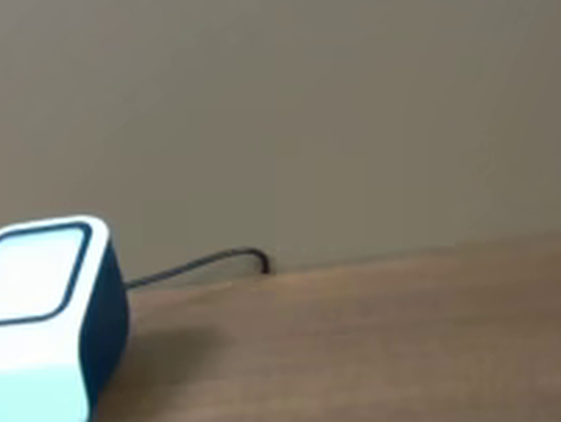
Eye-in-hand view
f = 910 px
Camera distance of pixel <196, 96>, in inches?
around 23.9 in
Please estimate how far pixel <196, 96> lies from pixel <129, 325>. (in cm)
around 16.0 cm
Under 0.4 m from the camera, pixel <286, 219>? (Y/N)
N
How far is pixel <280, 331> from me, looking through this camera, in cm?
around 56.3 cm
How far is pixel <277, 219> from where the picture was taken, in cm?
around 63.5 cm
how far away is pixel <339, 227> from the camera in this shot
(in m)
around 0.633 m
